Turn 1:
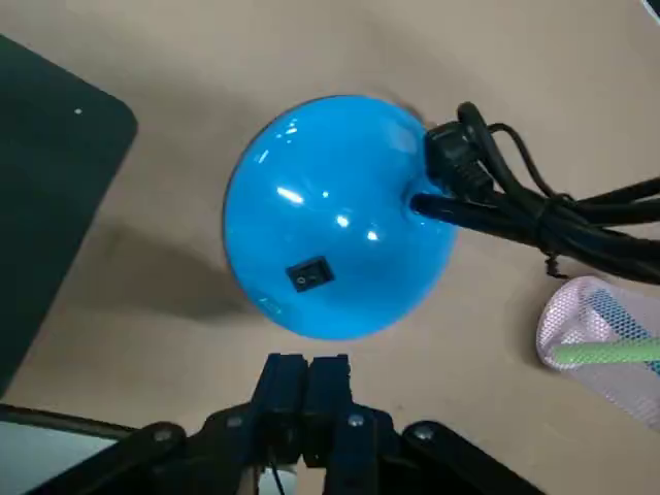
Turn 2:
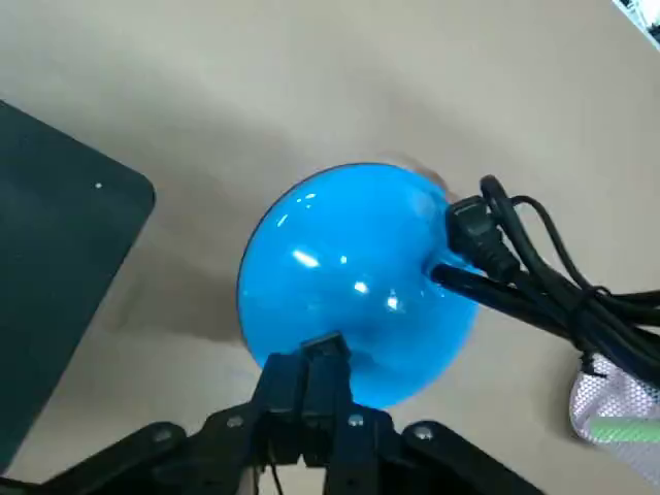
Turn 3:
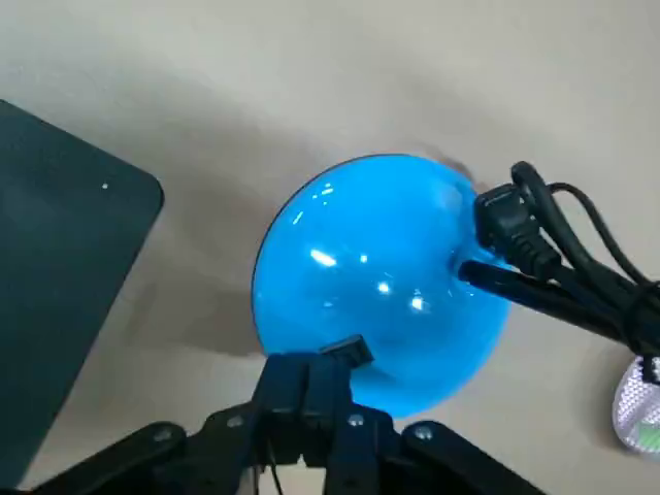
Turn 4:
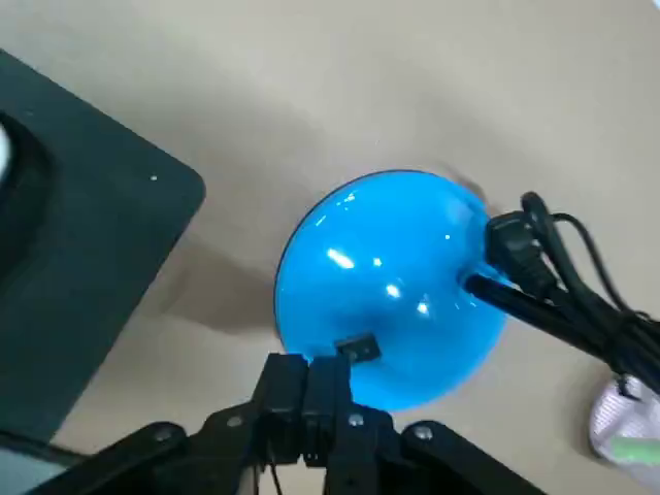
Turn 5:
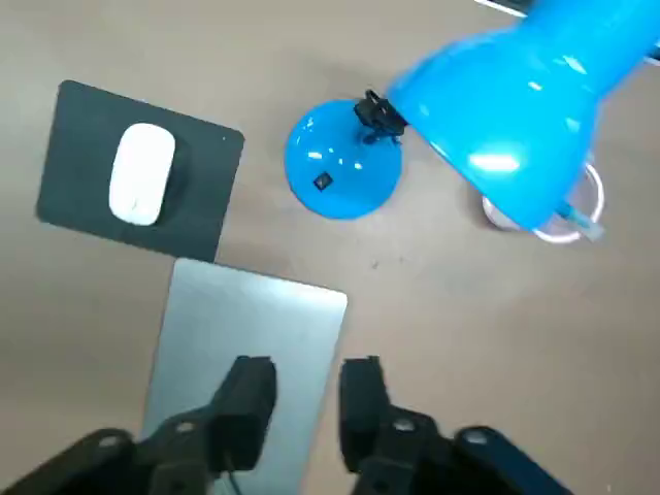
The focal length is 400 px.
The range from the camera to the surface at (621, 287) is 53 cm.
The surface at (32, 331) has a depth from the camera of 47 cm.
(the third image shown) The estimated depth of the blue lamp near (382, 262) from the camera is 20 cm.
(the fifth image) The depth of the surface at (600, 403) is 55 cm.
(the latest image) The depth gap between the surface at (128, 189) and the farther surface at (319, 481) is 9 cm.
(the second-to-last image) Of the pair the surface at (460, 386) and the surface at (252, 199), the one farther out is the surface at (460, 386).
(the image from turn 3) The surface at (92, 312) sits 18 cm from the camera.
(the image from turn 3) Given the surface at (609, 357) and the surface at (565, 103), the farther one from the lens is the surface at (609, 357).
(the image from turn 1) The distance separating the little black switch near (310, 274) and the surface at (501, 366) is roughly 19 cm.
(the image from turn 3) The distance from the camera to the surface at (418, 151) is 20 cm.
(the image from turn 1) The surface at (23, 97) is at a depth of 17 cm.
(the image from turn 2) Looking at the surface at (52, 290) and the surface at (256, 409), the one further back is the surface at (52, 290).
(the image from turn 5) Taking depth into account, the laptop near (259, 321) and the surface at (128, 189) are 21 cm apart.
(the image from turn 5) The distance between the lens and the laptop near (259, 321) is 49 cm.
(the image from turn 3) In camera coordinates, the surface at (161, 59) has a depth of 17 cm.
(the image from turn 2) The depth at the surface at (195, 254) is 19 cm.
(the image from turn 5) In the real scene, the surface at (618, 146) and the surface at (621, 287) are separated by 18 cm, point to point.
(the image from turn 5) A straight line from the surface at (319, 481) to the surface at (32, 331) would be 40 cm long.
